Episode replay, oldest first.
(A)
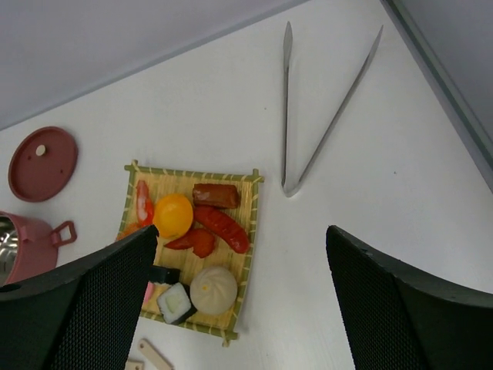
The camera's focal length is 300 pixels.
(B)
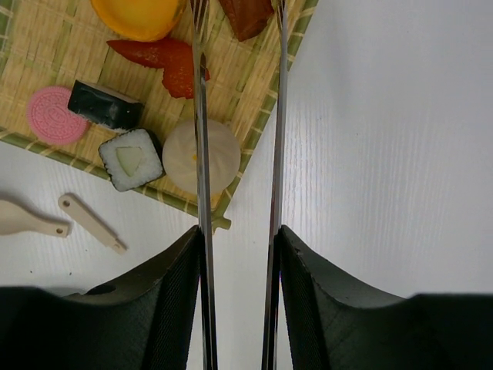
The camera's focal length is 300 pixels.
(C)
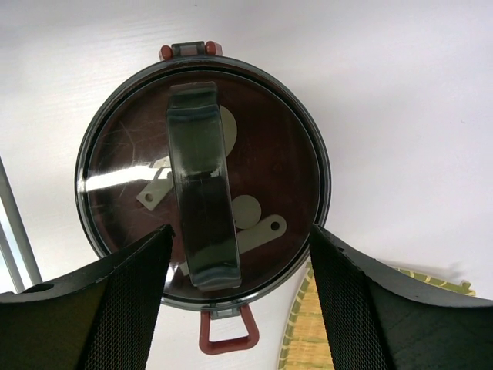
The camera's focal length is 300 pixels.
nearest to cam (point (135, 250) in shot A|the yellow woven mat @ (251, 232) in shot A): point (135, 250) in shot A
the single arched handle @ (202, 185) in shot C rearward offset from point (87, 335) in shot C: 6.5 cm
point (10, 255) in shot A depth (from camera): 50.1 cm
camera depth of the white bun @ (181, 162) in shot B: 21.8 cm
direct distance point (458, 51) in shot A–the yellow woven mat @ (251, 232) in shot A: 36.2 cm
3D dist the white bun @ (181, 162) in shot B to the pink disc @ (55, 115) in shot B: 10.7 cm
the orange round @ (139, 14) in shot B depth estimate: 20.4 cm
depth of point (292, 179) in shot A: 42.0 cm
